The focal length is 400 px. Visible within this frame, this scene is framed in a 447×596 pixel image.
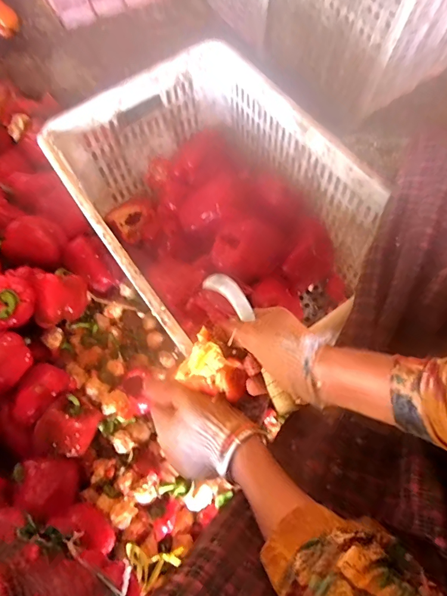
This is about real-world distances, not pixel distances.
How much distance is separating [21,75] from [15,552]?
3.521 feet

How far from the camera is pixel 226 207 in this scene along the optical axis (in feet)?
2.267

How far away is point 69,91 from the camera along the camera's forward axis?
98.4 centimetres

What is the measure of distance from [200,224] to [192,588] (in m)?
0.554

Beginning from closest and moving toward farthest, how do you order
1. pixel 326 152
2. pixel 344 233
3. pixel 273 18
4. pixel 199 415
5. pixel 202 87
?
pixel 199 415
pixel 326 152
pixel 344 233
pixel 202 87
pixel 273 18

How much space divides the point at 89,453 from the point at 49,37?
104.3 centimetres

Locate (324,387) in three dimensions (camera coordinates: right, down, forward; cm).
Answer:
(9.2, 8.1, 35.9)

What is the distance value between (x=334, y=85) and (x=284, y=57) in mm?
156

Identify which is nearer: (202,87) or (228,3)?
(202,87)

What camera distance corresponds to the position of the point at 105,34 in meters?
1.053

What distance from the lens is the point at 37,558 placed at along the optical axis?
40.5 centimetres

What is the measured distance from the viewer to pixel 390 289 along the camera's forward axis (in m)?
0.428

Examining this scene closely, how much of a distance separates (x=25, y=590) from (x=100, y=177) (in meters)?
0.654

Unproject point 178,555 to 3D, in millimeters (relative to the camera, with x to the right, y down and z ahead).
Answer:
(-67, 382, 585)

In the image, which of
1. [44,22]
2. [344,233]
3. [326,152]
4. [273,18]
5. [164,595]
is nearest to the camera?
[164,595]

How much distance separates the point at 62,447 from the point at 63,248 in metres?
0.377

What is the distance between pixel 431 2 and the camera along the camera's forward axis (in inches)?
27.36

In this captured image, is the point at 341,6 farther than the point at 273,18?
No

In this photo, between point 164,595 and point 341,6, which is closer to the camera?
point 164,595

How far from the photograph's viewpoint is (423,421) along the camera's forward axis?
1.042ft

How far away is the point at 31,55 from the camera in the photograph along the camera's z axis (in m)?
1.031

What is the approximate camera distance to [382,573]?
27.2 centimetres

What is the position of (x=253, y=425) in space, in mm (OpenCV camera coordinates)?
(30, 129, 399)
